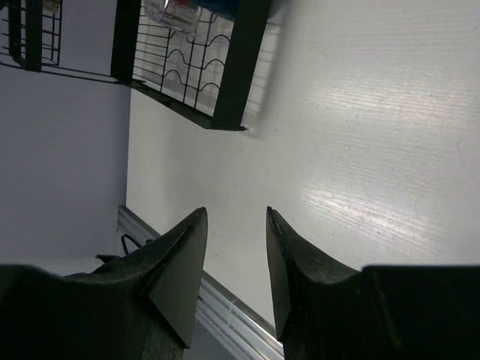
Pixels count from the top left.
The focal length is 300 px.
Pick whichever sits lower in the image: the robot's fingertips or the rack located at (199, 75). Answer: the robot's fingertips
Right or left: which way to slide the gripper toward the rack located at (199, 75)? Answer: left
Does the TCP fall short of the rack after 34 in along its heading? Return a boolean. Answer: false
